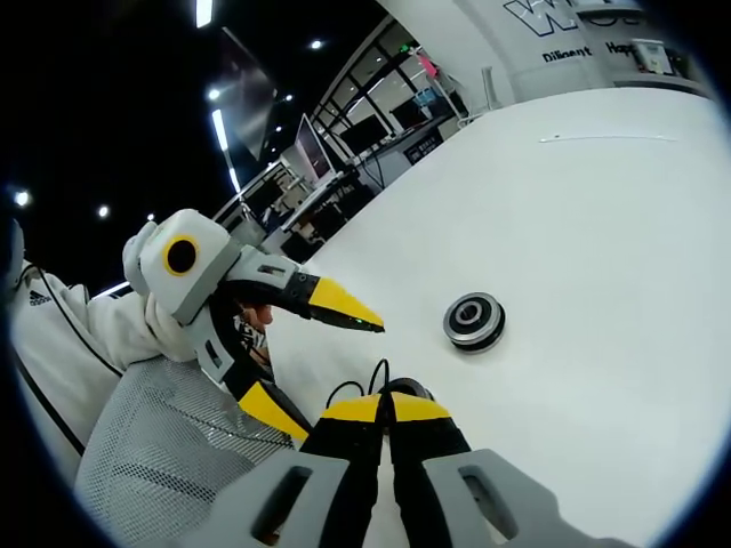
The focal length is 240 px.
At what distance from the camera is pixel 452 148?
1.976 ft

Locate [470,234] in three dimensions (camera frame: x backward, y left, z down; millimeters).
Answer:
(-252, -104, -52)

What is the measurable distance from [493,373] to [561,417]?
0.05m

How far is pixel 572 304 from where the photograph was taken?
0.392 ft

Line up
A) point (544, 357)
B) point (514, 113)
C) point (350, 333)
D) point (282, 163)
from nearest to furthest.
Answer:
1. point (544, 357)
2. point (350, 333)
3. point (514, 113)
4. point (282, 163)

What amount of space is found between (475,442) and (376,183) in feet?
8.35

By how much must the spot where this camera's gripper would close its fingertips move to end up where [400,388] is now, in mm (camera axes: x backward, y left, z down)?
(-17, -11, 6)

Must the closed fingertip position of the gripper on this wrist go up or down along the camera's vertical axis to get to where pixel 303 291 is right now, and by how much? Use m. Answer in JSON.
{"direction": "up", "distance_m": 0.055}

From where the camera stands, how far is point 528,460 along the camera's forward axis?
0.08 metres

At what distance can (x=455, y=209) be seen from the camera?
316mm

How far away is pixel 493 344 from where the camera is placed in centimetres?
14.3

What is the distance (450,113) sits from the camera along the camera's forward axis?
1965 millimetres

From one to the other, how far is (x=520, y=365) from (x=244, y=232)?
551.1cm

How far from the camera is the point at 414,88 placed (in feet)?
9.03

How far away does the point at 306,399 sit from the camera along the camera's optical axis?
217 mm

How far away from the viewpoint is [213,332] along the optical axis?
0.13 meters

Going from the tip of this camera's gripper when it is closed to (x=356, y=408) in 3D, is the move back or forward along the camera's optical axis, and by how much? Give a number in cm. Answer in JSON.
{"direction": "back", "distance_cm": 4.2}

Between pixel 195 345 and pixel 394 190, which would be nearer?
pixel 195 345

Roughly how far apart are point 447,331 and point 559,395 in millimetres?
86

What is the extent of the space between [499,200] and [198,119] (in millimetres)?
3656

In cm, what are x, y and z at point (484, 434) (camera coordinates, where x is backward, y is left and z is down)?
(-10.4, -6.0, 8.4)

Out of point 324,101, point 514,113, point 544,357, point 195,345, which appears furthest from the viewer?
point 324,101

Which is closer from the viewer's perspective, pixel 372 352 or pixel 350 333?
pixel 372 352

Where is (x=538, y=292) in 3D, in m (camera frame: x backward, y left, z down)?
(-0.145, -0.116, 0.008)

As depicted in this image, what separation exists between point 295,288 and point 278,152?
18.932 ft

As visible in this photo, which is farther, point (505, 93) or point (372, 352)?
point (505, 93)

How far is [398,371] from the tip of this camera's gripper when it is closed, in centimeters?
5.5
